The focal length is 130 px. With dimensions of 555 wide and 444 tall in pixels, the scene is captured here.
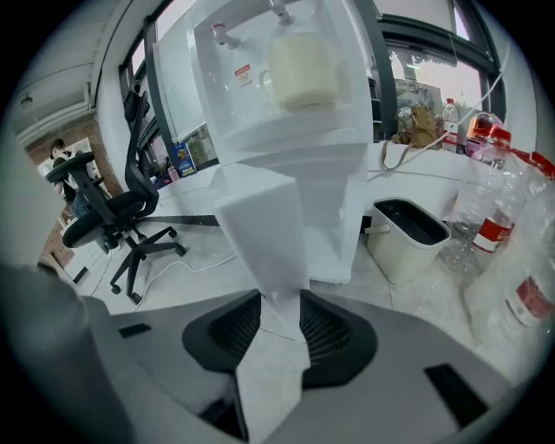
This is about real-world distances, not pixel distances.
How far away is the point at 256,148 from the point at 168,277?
2.609 ft

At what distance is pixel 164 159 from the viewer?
117.6 centimetres

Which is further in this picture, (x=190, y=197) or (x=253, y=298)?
(x=190, y=197)

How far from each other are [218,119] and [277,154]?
15.0 cm

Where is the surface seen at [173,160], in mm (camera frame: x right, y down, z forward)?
(-1040, -632, 1013)

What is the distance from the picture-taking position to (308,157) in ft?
0.654

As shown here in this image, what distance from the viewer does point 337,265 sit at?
0.375 metres

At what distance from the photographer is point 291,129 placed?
16.4 cm

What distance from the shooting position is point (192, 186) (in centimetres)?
76.4

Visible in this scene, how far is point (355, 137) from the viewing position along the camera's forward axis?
0.153 meters

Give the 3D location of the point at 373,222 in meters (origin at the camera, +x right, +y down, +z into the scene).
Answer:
(0.332, -0.008, 0.400)

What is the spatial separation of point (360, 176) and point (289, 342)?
16.71 inches

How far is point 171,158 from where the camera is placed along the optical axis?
1019 mm

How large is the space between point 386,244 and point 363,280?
0.455 feet

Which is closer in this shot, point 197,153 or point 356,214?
point 356,214

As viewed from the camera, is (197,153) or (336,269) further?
(197,153)

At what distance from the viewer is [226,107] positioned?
202mm
